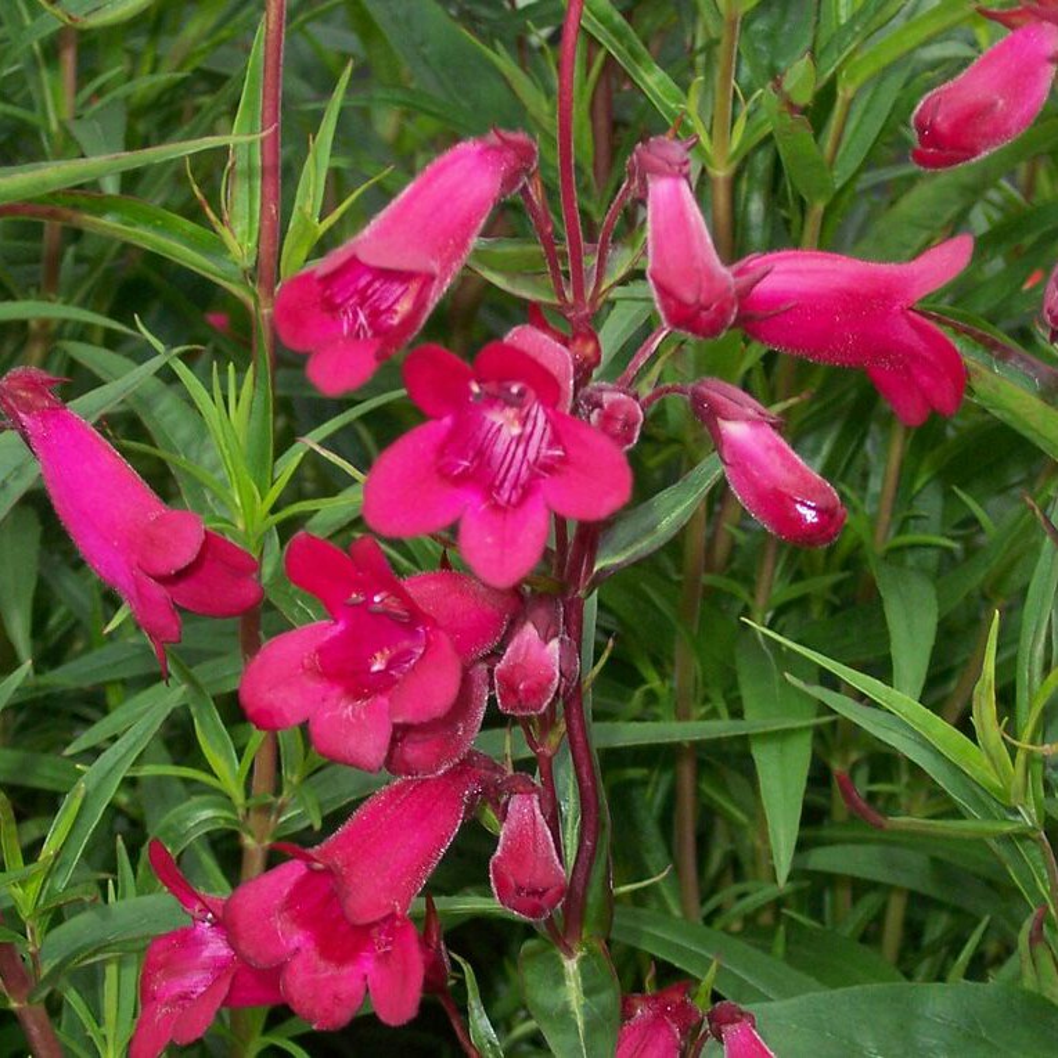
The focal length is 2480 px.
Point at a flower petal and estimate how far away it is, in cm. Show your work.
Position in the image: (411, 486)
Opposite edges: (396, 535), (431, 423)
Apparent size = √((431 − 396)² + (535 − 423)²) = 117 px
Real size ≈ 1.5 cm
Distance from the camera = focal length × real size / apparent size = 2480 × 1.5 / 117 = 31.8 cm
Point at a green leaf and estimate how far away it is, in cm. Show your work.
Position in the image: (777, 747)
Opposite edges: (758, 636), (785, 882)
Apparent size = √((785 − 758)² + (882 − 636)²) = 247 px
Real size ≈ 4.7 cm
Distance from the camera = focal length × real size / apparent size = 2480 × 4.7 / 247 = 47.2 cm
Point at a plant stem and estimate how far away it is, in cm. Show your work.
Position in the image: (686, 711)
Opposite edges: (686, 914), (702, 503)
Apparent size = √((702 − 686)² + (914 − 503)²) = 411 px
Real size ≈ 8.6 cm
Distance from the camera = focal length × real size / apparent size = 2480 × 8.6 / 411 = 51.9 cm
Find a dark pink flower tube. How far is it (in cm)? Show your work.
Position in the image: (373, 652)
Opposite edges: (245, 711), (508, 594)
Apparent size = √((508 − 245)² + (711 − 594)²) = 288 px
Real size ≈ 4.0 cm
Distance from the camera = focal length × real size / apparent size = 2480 × 4.0 / 288 = 34.4 cm
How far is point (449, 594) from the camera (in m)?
0.348
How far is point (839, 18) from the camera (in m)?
0.471
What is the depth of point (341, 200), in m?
0.612
